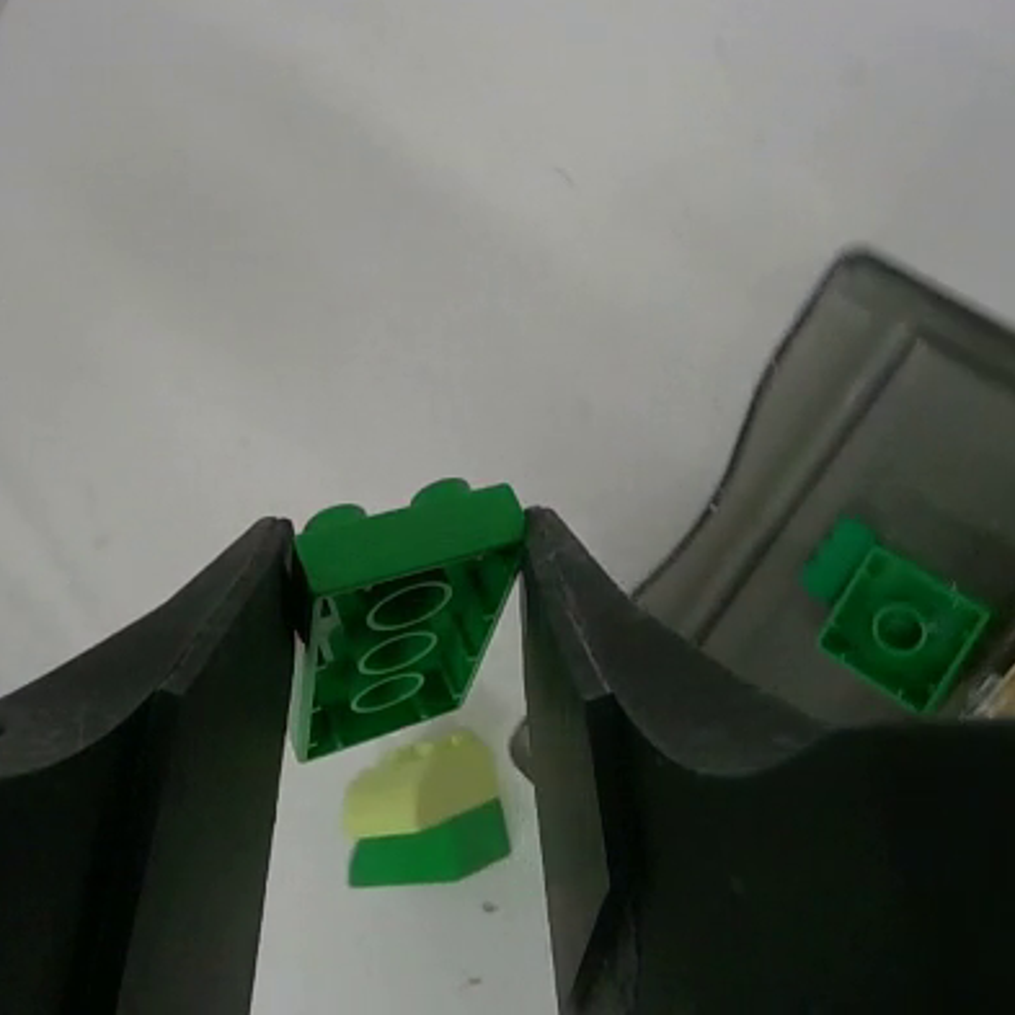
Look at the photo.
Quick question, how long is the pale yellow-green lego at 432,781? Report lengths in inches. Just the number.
2.1
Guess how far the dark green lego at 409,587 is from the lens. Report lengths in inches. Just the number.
5.6
